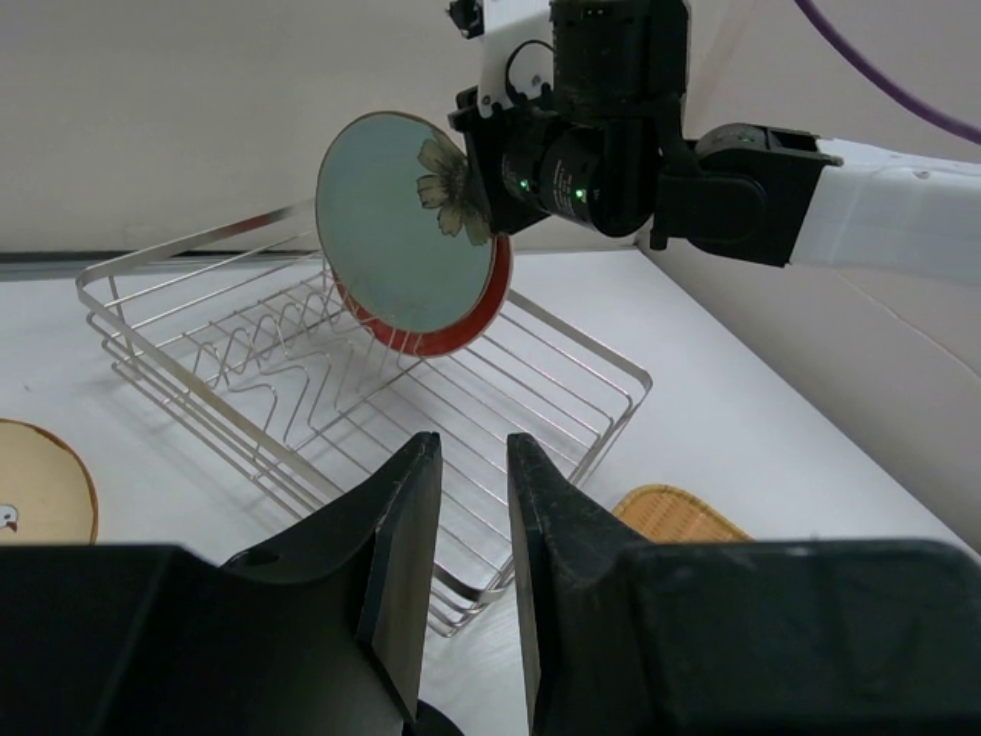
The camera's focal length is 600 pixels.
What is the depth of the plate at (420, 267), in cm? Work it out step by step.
Physical span ≈ 21.8 cm
Edges: (350, 125), (464, 344)
Span in pixels = sqrt((464 - 350)^2 + (344 - 125)^2) = 247 px
Distance from the camera = focal length * physical span / span in pixels = 600 * 21.8 / 247 = 53.0 cm
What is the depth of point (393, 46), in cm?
65.7
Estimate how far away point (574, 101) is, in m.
0.31
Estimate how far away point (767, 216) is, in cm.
30.5
